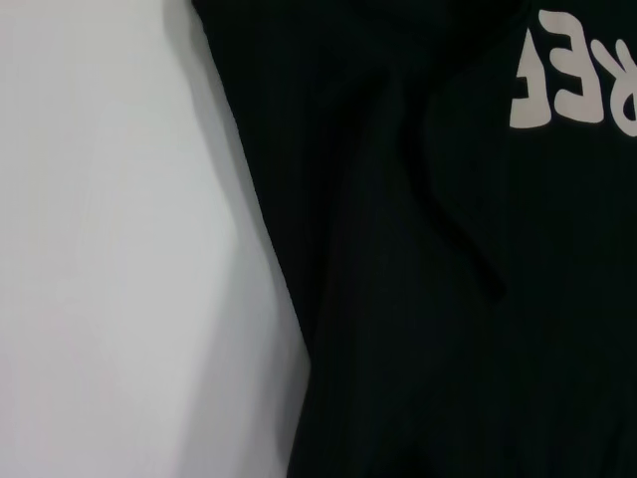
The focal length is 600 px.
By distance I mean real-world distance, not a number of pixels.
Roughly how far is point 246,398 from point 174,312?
0.033 meters

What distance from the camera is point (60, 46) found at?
0.164m

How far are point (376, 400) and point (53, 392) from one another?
91mm

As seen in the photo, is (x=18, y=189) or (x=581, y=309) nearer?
(x=18, y=189)

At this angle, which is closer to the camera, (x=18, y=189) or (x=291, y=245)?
(x=18, y=189)

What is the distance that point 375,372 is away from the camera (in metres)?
0.187

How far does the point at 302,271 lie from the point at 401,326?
0.038 meters

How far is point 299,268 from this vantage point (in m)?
0.187

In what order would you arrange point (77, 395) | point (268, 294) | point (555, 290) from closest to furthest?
1. point (77, 395)
2. point (268, 294)
3. point (555, 290)

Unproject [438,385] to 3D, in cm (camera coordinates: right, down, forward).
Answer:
(4.2, 4.8, 20.4)

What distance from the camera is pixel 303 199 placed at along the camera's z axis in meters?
0.190

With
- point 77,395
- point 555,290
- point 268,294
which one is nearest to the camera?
point 77,395

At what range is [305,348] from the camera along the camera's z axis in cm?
18.8

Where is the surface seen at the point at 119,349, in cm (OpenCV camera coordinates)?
(-5.0, 2.8, 15.9)

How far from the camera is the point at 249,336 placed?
0.179 metres

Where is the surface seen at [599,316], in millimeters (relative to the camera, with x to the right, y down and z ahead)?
(121, 31, 257)

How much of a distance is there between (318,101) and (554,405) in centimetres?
14.7

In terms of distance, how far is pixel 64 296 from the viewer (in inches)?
6.06

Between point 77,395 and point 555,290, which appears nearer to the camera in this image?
point 77,395

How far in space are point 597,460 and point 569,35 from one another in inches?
7.28

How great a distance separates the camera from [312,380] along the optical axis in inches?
7.08

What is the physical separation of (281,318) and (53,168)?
76 mm

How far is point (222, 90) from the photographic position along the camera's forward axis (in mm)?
187
